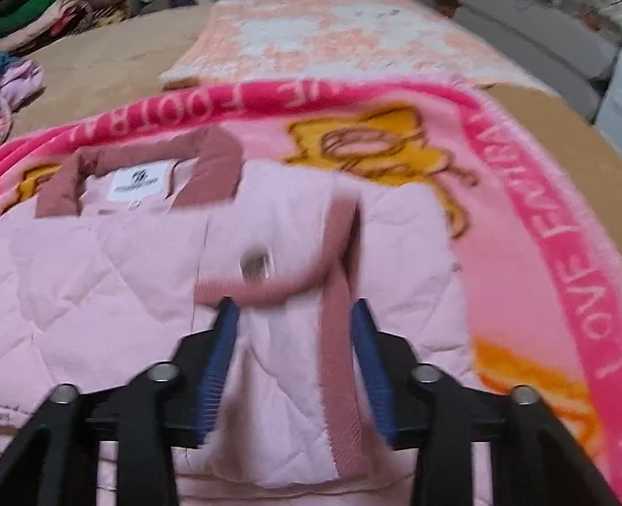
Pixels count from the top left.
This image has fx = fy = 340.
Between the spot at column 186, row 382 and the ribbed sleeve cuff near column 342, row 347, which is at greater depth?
ribbed sleeve cuff near column 342, row 347
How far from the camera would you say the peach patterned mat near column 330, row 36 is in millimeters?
652
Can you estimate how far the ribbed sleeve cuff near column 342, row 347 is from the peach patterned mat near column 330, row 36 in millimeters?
728
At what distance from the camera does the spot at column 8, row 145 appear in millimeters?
389
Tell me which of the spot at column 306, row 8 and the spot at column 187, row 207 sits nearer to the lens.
spot at column 187, row 207
